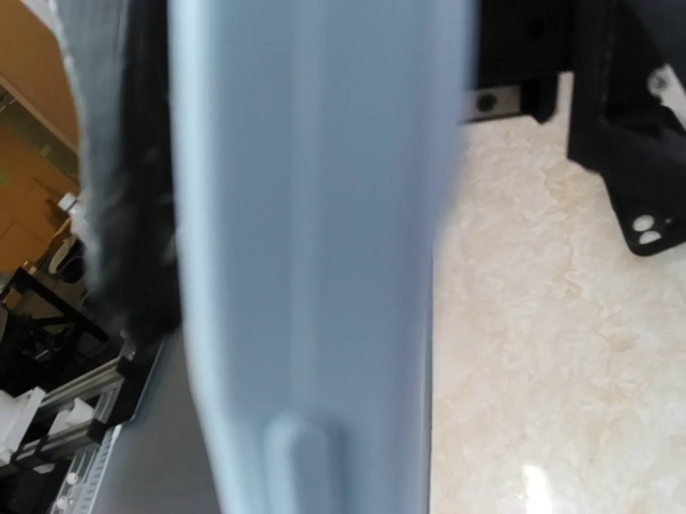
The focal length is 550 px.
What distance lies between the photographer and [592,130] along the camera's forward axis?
0.116 metres

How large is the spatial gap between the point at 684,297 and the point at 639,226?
7.4cm

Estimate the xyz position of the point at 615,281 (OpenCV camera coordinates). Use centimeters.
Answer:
(19.2, 1.6, 35.3)

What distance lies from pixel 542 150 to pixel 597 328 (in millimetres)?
225

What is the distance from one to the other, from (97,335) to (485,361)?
3.610 meters

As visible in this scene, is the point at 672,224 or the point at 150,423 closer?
the point at 672,224

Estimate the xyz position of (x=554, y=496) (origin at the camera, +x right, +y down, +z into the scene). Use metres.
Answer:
(0.124, 0.136, 0.285)

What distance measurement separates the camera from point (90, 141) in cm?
7.6

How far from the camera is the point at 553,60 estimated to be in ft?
0.437

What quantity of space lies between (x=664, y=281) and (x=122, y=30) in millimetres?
353

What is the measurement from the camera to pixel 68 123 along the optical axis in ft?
4.751

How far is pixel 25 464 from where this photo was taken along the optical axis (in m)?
0.804

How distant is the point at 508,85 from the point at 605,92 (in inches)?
1.42

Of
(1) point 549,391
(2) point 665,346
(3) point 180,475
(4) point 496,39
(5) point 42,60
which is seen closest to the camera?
(4) point 496,39

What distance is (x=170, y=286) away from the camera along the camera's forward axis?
76 mm

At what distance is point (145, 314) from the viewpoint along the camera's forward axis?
0.070m

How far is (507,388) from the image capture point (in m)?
0.357

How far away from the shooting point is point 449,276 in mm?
475

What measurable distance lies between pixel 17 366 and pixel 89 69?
354.0 centimetres

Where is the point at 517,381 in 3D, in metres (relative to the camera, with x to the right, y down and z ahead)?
(0.121, 0.084, 0.356)

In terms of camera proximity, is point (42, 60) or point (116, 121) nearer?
point (116, 121)

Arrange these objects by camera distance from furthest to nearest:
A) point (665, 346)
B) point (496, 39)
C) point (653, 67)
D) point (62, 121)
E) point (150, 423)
point (62, 121) → point (150, 423) → point (665, 346) → point (496, 39) → point (653, 67)

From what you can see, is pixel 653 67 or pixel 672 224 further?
pixel 672 224
